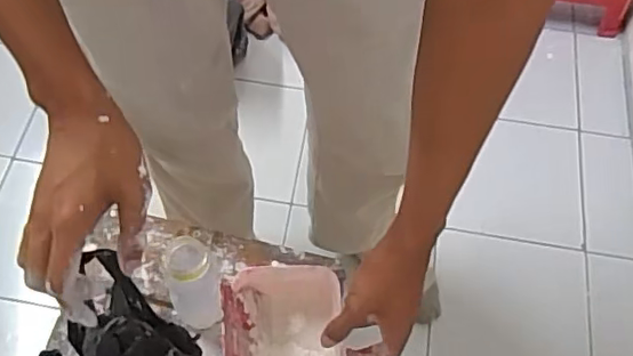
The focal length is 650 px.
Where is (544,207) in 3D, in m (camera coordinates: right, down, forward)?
(0.476, 0.063, 1.383)

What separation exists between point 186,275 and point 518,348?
2.741 ft

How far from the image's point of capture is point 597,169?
4.689ft

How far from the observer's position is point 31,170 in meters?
1.384

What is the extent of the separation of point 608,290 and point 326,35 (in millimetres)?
886

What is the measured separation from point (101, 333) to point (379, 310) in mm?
231

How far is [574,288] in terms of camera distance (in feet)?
4.227

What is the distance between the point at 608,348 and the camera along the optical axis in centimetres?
121.9

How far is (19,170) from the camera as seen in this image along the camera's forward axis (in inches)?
53.89

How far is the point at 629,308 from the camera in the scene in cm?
126.5

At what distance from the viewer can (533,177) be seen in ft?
4.653

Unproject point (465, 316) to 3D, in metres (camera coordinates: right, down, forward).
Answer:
(0.280, 0.264, 1.233)

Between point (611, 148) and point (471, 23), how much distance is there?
1.196 m

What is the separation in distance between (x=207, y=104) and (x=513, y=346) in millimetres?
762

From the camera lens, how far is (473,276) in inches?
50.07

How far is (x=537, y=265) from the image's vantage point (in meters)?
1.308

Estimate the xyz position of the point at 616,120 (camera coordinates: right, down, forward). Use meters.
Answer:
(0.667, -0.127, 1.485)
